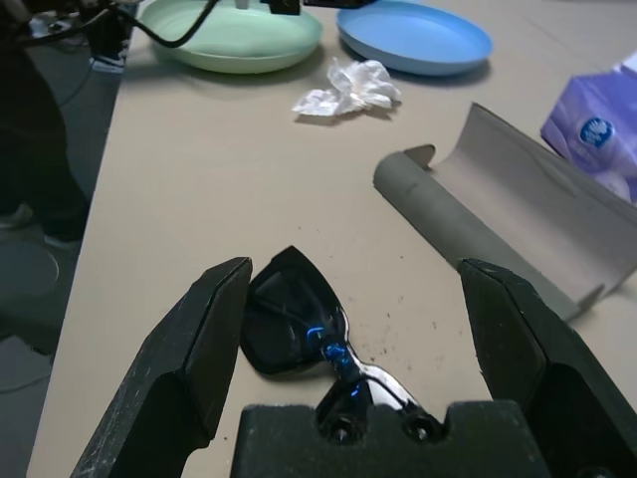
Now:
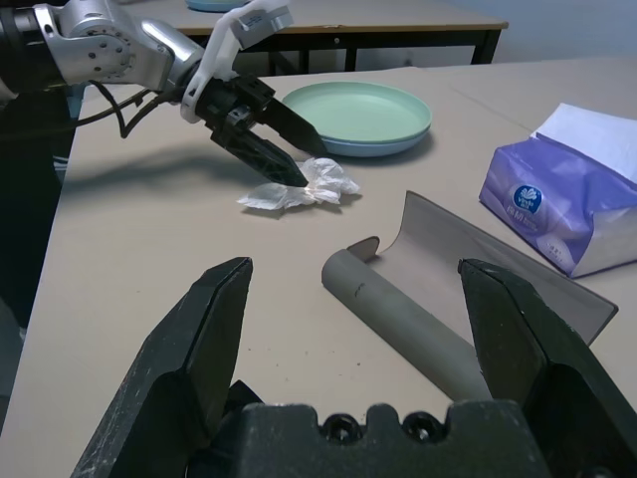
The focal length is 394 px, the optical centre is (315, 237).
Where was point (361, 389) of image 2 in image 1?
[402, 276]
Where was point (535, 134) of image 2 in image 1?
[620, 67]
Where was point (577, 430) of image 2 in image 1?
on the gripper
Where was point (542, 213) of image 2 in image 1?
[609, 148]
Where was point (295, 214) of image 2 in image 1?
[348, 121]
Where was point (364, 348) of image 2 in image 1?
[408, 243]
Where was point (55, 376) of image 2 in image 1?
[122, 220]
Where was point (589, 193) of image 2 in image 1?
out of view
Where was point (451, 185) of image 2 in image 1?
[512, 116]
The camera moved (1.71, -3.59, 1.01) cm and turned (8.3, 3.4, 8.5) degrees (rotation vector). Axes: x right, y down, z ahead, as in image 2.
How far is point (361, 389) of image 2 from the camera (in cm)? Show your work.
Match in image 1: (402, 276)
Lens distortion: small
Without the rotation = (402, 276) rotated by (-8.3, -3.4, -8.5) degrees = (389, 322)
Shift in y = 322 − 389 = -67 px
Pixels from centre = 322 − 237 = 85 px
Depth = (focal length × move down − pixels from centre × move ahead) ÷ shift = (394 × (-3.59) − 85 × 1.01) ÷ (-67) = (-1414.46 − 85.85) ÷ (-67) = -1500.31 ÷ (-67) = 22.4 cm
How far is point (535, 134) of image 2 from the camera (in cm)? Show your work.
Match in image 1: (620, 67)
Lens distortion: small
Without the rotation = (620, 67) rotated by (-8.3, -3.4, -8.5) degrees = (548, 99)
Shift in y = 99 − 134 = -35 px
Pixels from centre = 99 − 237 = -138 px
Depth = (focal length × move down − pixels from centre × move ahead) ÷ shift = (394 × (-3.59) − (-138) × 1.01) ÷ (-35) = (-1414.46 − (-139.38)) ÷ (-35) = -1275.08 ÷ (-35) = 36.4 cm
